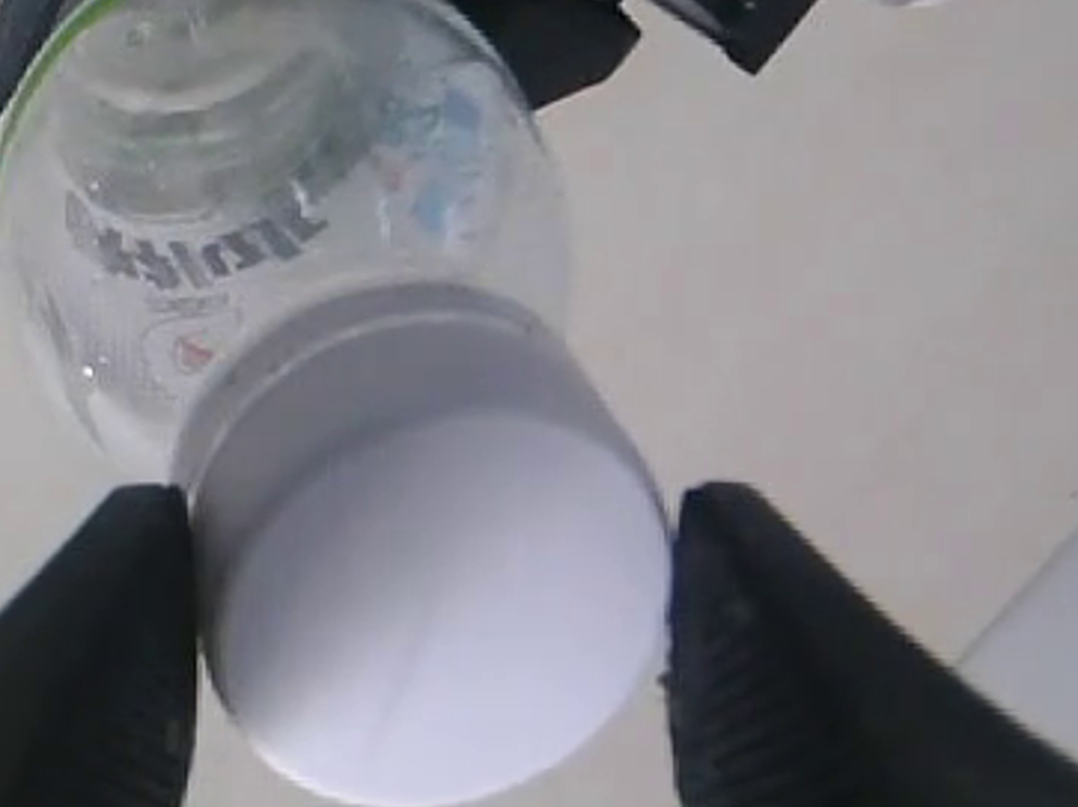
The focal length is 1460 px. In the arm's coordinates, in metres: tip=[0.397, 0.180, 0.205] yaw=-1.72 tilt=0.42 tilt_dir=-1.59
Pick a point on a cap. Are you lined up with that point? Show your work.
Cap: pixel (424, 617)
Spot straight below the gripper: (437, 599)
Offset right in the image ≈ -0.006 m
Offset up in the image ≈ 0.005 m
Image right, in the arm's axes = (cos(yaw), sin(yaw)) = (cos(-1.72), sin(-1.72)) = (-0.149, -0.989)
Image up, in the arm's axes = (-sin(yaw), cos(yaw)) = (0.989, -0.149)
Move = offset right × image right + offset up × image up = -0.006 × (-0.149, -0.989) + 0.005 × (0.989, -0.149) = (0.006, 0.005) m
New position = tip + move = (0.397, 0.180) + (0.006, 0.005) = (0.403, 0.185) m
Distance to move = √(0.006² + 0.005²) = 0.008 m
Lined up (within 0.02 m)? 0.008 < 0.02, so yes
